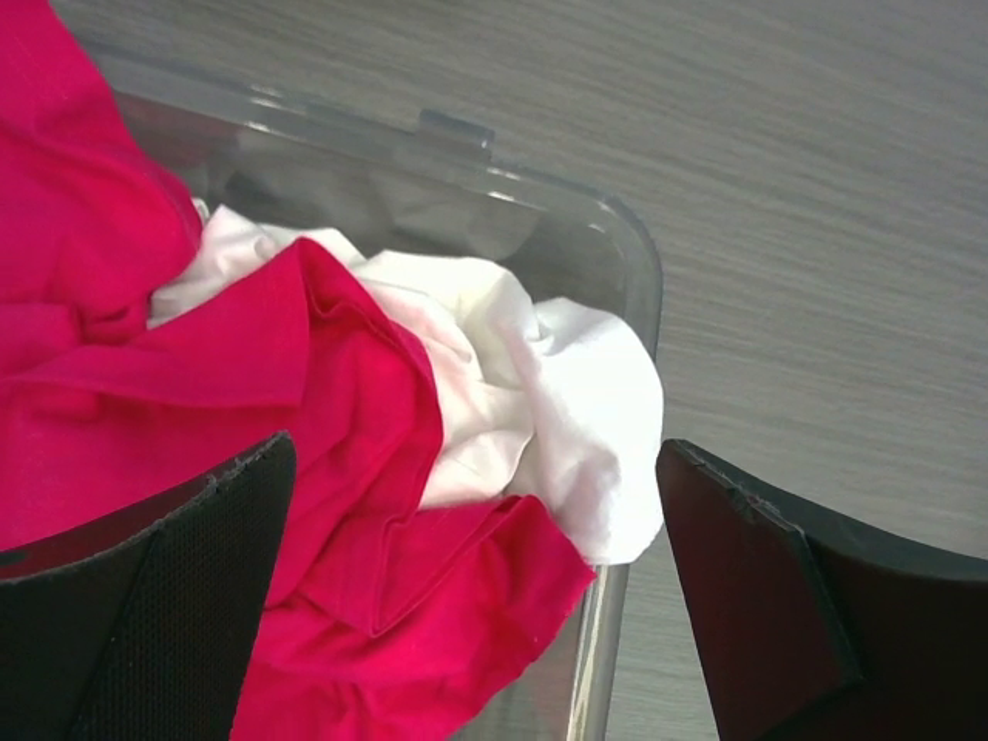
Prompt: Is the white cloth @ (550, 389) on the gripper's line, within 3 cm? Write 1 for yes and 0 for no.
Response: 0

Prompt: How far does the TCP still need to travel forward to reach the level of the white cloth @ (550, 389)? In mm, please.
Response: 73 mm

